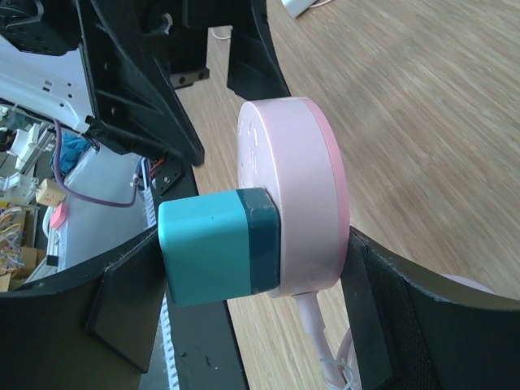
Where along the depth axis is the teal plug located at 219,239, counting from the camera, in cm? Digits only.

11.6

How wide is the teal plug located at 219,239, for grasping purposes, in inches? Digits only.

1.7

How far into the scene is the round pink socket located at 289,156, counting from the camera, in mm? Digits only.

121

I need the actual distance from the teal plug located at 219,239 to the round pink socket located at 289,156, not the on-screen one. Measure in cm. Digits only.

4.0

